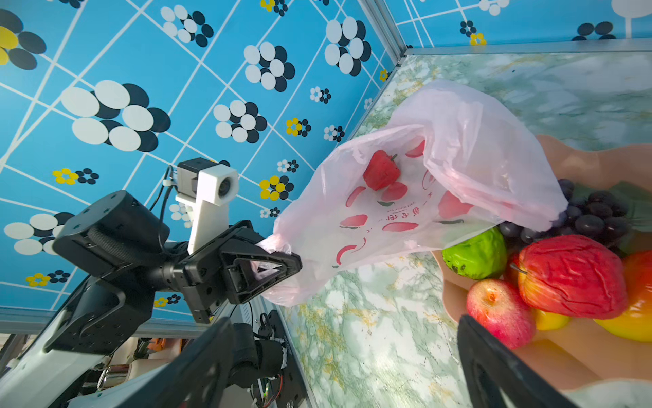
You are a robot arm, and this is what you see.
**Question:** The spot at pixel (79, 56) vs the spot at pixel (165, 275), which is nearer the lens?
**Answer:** The spot at pixel (165, 275).

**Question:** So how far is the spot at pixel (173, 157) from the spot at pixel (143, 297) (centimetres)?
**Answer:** 36.0 cm.

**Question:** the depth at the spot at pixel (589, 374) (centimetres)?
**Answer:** 20.1 cm.

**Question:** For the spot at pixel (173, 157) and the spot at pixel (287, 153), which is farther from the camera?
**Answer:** The spot at pixel (287, 153).

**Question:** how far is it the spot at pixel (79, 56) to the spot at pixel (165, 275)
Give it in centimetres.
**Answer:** 42.8 cm.

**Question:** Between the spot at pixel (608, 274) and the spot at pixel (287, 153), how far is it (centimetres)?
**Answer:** 62.8 cm.

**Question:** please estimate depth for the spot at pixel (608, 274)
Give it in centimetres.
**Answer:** 17.6 cm.

